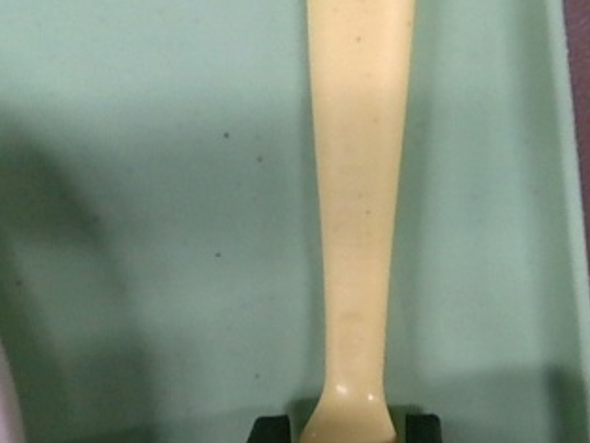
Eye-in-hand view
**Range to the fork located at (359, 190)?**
14.0cm

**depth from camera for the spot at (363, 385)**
14.6cm

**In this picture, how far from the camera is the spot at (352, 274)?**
14.4cm

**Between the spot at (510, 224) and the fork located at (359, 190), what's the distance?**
3.4cm

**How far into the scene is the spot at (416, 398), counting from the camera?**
15.9cm

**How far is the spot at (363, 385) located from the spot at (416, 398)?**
1.9cm

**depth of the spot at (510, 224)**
14.8cm

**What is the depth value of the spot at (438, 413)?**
15.9cm

